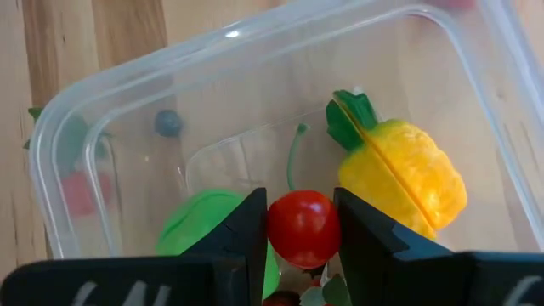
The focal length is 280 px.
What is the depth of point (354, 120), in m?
0.126
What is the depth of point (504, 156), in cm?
15.9
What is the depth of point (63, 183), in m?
0.161
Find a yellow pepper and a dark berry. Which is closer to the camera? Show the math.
Yellow pepper: at (399, 170), depth ≈ 11.3 cm
Dark berry: at (168, 123), depth ≈ 16.1 cm
Comparison: 11.3 < 16.1
Closer to the camera: yellow pepper
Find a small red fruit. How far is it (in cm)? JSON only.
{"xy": [303, 229], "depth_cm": 8.3}
